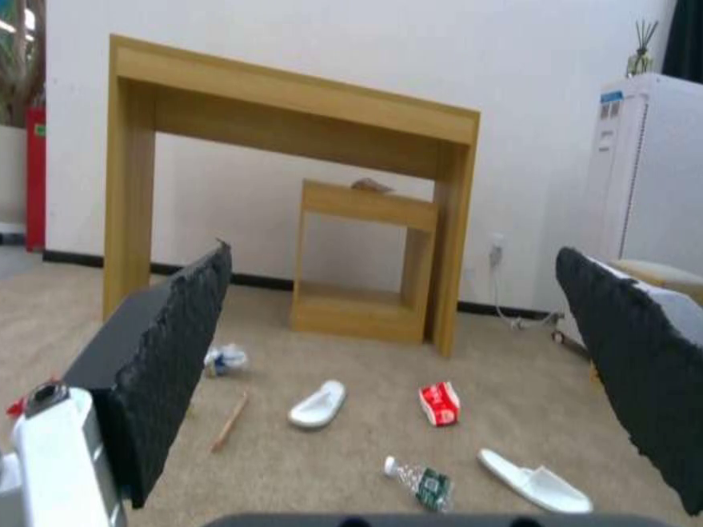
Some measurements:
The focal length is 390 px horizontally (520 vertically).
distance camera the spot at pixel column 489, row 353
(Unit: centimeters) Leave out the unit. 177.3
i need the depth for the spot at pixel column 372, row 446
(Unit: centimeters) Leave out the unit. 102.3
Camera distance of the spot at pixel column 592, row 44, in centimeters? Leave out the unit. 218.7
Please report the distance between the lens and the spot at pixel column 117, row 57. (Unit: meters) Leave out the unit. 1.332
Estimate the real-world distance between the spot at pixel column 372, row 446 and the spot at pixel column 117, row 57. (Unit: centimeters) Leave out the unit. 128.6
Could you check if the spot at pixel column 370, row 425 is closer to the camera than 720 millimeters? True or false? False.
